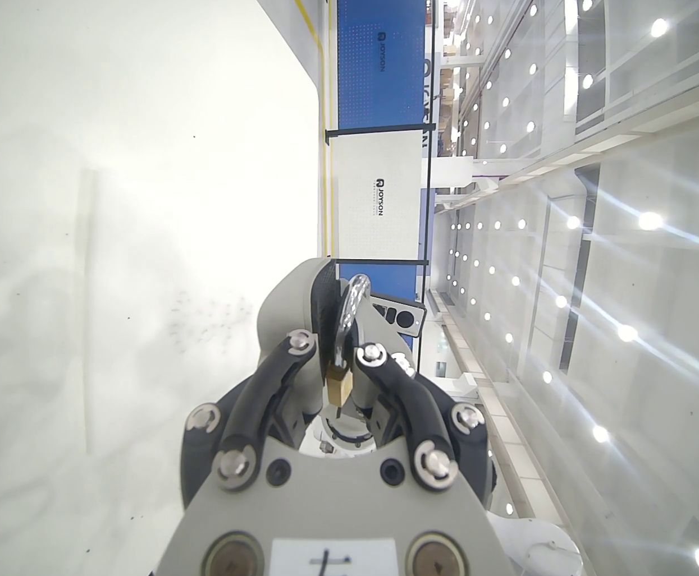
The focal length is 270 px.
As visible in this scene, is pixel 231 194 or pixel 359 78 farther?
pixel 359 78

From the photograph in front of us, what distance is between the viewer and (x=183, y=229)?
23.8 centimetres

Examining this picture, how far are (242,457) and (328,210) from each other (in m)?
3.207

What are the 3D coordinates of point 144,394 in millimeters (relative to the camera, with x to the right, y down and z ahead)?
(-170, 88, 210)

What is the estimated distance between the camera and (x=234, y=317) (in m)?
0.332

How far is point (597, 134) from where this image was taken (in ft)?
12.023

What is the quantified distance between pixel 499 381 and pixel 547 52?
667.7 cm

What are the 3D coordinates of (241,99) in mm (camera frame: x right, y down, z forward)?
(-128, -225, 306)

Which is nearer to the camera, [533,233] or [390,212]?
[390,212]

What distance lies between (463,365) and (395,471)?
7.747 m

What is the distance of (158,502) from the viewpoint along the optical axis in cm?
23.2

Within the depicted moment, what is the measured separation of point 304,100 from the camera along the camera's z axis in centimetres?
49.3

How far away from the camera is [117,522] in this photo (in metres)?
0.189

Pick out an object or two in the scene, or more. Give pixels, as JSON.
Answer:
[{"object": "silver shackle", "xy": [352, 305]}]

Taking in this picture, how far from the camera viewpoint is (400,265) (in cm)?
310.1

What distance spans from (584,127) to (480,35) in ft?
12.706

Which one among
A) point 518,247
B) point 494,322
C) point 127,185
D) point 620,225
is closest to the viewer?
point 127,185

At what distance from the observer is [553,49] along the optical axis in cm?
422.3
